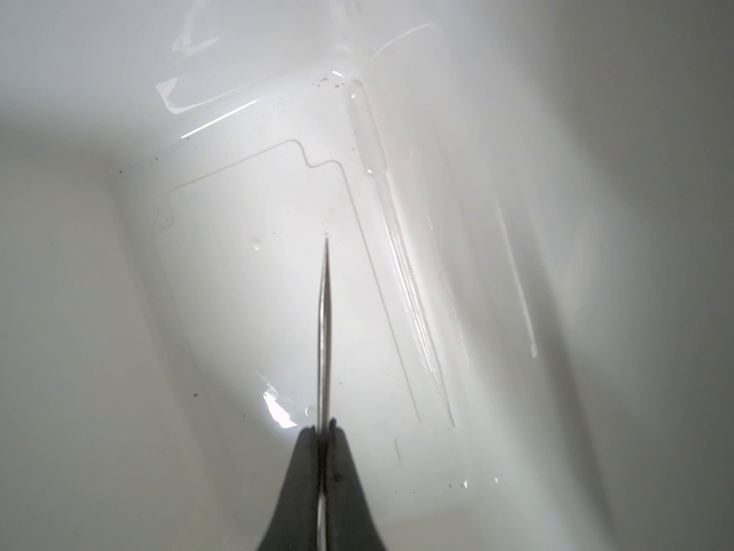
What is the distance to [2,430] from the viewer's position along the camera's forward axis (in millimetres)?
111

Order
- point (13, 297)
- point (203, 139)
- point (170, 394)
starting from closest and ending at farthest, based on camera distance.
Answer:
point (13, 297), point (203, 139), point (170, 394)

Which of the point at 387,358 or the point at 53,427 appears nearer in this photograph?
the point at 53,427

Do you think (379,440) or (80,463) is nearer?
(80,463)

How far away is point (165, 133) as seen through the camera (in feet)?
0.617

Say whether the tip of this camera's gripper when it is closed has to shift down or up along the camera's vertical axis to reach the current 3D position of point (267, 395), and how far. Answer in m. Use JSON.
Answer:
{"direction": "down", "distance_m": 0.031}

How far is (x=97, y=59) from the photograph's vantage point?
0.117 m

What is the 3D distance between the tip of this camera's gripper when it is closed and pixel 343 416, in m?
0.128

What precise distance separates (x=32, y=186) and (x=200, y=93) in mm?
104

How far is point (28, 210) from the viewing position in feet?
0.459

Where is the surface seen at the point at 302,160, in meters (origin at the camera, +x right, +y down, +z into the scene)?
(-0.042, -0.069, 0.193)

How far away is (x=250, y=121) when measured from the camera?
0.619ft

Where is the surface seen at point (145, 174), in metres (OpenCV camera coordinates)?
(-0.153, -0.065, 0.191)

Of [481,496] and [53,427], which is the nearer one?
[53,427]

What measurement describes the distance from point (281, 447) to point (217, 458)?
0.166ft

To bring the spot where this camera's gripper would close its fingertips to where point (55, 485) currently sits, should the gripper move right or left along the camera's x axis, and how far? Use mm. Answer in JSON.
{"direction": "left", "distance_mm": 130}

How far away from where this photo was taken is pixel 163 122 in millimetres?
185

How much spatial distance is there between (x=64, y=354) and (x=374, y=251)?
0.183 metres

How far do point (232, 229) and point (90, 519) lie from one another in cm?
16.2

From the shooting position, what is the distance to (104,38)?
10.9cm

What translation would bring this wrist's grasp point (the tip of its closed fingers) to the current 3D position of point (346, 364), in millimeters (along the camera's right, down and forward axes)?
(0, 8, 116)

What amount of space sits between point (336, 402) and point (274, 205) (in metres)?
0.132

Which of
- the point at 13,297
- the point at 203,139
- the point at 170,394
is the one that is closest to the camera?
the point at 13,297

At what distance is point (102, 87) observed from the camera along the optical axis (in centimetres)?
13.2

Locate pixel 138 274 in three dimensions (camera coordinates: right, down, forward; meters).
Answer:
(-0.164, -0.001, 0.200)

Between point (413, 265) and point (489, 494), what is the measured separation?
0.153m

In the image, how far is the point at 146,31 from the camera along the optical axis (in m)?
0.114
